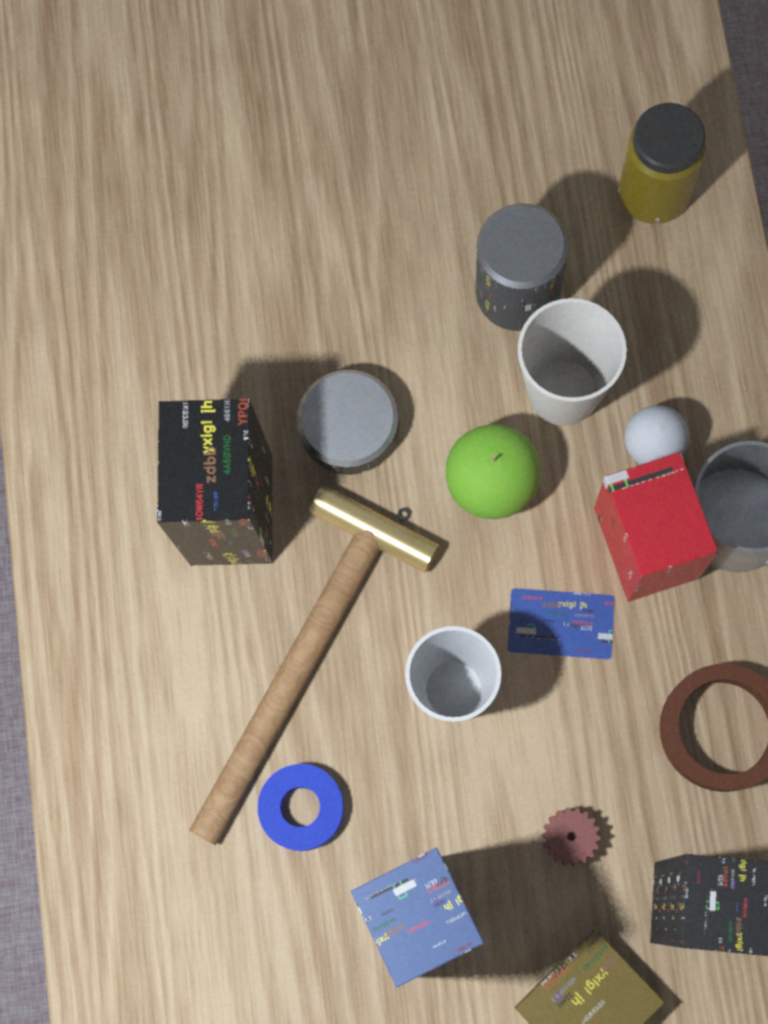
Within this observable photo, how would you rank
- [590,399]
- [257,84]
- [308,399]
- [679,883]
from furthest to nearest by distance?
1. [257,84]
2. [308,399]
3. [590,399]
4. [679,883]

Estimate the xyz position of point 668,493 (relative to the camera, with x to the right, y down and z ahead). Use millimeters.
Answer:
(221, -14, 1306)

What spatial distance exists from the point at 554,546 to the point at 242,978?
1.422 feet

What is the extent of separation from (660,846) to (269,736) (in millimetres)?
327

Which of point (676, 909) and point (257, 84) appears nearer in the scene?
point (676, 909)

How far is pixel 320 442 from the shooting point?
4.612 feet

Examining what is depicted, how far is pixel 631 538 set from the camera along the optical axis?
4.262ft

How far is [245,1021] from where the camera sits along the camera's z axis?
1.334 meters

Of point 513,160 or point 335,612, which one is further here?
point 513,160

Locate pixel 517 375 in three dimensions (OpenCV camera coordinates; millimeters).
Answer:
(115, -117, 1448)

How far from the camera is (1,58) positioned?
154.0 cm

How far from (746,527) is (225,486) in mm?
445

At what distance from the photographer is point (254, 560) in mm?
1405

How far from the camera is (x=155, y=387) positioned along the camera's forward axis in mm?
1460

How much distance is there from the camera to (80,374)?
1.466 m

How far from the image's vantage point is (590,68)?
1512 millimetres

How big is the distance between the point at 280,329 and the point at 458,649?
32.9cm
